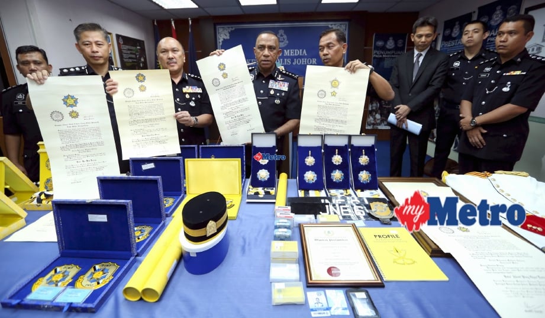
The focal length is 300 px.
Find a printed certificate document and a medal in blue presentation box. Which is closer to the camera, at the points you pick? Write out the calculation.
Printed certificate document: pixel (76, 133), depth ≈ 129.5 cm
Medal in blue presentation box: pixel (141, 204), depth ≈ 117.1 cm
Compare the depths: 117.1 < 129.5
Closer to the camera: medal in blue presentation box
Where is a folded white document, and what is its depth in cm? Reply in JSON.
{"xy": [409, 125], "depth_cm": 194.9}
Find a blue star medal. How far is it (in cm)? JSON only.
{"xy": [57, 276], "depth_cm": 90.4}
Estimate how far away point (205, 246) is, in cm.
91.0
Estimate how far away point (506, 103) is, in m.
1.812
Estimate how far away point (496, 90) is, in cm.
184.9
